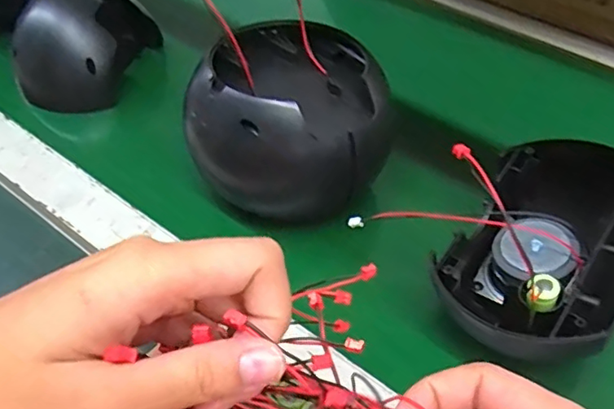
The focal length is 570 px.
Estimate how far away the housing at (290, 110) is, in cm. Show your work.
Endpoints: (183, 121), (393, 121)
Real size ≈ 13.6 cm
Apparent size = 393 - 183 = 210 px
Distance = focal length × real size / apparent size = 570 × 13.6 / 210 = 36.9 cm
